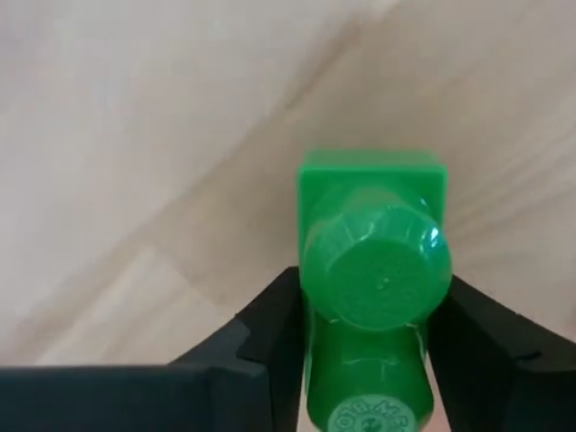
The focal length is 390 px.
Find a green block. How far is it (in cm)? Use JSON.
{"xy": [372, 288], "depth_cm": 7.1}
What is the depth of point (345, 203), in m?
0.075
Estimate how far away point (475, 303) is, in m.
0.079
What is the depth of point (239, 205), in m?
0.113
